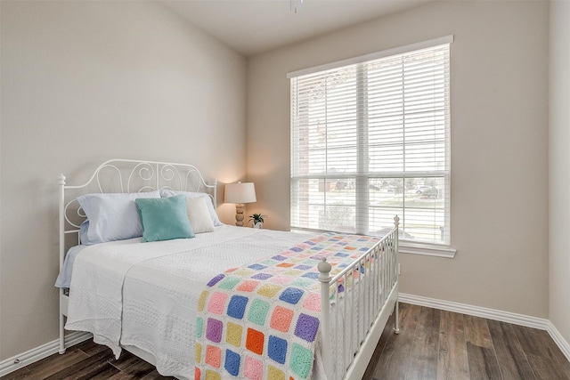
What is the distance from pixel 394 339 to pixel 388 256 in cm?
63

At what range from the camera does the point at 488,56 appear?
98.4 inches

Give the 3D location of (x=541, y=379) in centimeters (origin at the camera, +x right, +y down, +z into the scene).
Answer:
(151, 112, 171)

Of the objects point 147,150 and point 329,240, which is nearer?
point 329,240

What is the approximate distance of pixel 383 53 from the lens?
2.95 m

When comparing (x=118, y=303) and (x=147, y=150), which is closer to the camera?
(x=118, y=303)

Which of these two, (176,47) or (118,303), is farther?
(176,47)

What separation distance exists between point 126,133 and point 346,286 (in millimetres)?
2267

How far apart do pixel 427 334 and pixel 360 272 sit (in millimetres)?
1276

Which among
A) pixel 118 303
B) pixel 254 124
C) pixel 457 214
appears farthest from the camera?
pixel 254 124

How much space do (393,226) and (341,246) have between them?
1202mm

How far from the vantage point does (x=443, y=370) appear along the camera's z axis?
5.87 ft

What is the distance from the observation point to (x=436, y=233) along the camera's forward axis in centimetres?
275

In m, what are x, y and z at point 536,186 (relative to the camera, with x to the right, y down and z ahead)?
(2.03, -0.03, 2.34)

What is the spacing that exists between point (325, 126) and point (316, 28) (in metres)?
1.07

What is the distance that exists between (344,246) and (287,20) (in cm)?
243

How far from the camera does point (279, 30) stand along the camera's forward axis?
324cm

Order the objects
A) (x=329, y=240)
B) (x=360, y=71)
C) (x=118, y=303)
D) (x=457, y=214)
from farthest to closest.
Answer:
1. (x=360, y=71)
2. (x=457, y=214)
3. (x=329, y=240)
4. (x=118, y=303)

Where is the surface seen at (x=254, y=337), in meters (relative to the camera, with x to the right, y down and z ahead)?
(-0.12, 0.57, 1.11)

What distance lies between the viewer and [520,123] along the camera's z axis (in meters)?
2.38

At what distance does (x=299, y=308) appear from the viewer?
3.53 feet

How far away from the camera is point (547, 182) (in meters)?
2.30

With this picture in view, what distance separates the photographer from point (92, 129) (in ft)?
7.39
